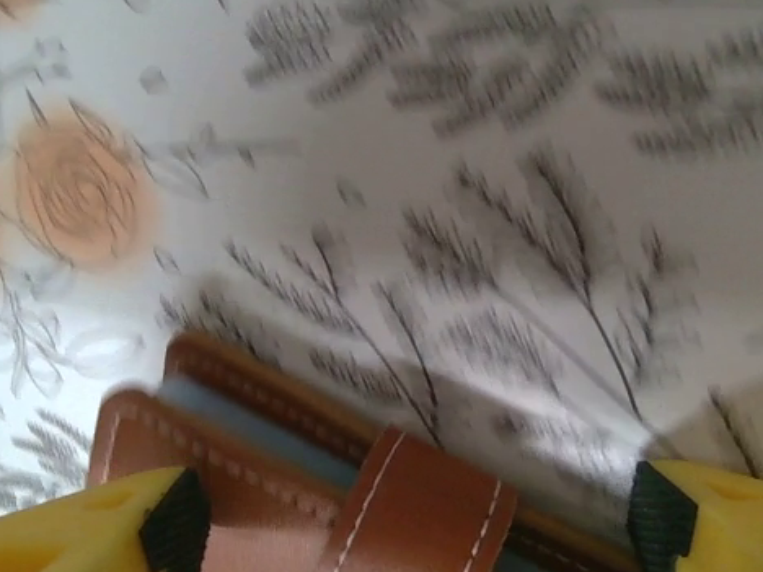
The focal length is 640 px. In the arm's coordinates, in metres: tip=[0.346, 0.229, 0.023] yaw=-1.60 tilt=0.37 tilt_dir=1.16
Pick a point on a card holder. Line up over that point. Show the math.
Card holder: at (354, 532)
Spot straight below the gripper: (420, 492)
Error right in the image ≈ -0.006 m
Error up in the image ≈ 0.000 m
Image right, in the arm's axes = (cos(yaw), sin(yaw)) = (cos(-1.60), sin(-1.60)) = (-0.029, -1.000)
Image up, in the arm's axes = (-sin(yaw), cos(yaw)) = (1.000, -0.029)
Move = error right * image right + error up * image up = -0.006 * (-0.029, -1.000) + 0.000 * (1.000, -0.029) = (0.000, 0.006) m
Goal = tip + move = (0.346, 0.229) + (0.000, 0.006) = (0.346, 0.235) m
Length of the move = sqrt(0.000^2 + 0.006^2) = 0.006 m
Lined up before the move (within 0.02 m)? 0.006 < 0.02, so yes
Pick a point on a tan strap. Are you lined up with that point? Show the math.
Tan strap: at (424, 520)
Spot straight below the gripper: (420, 492)
Error right in the image ≈ 0.003 m
Error up in the image ≈ 0.002 m
Image right, in the arm's axes = (cos(yaw), sin(yaw)) = (cos(-1.60), sin(-1.60)) = (-0.029, -1.000)
Image up, in the arm's axes = (-sin(yaw), cos(yaw)) = (1.000, -0.029)
Move = error right * image right + error up * image up = 0.003 * (-0.029, -1.000) + 0.002 * (1.000, -0.029) = (0.002, -0.003) m
Goal = tip + move = (0.346, 0.229) + (0.002, -0.003) = (0.348, 0.226) m
Length of the move = sqrt(0.002^2 + (-0.003)^2) = 0.004 m
Lined up (within 0.02 m)? 0.004 < 0.02, so yes
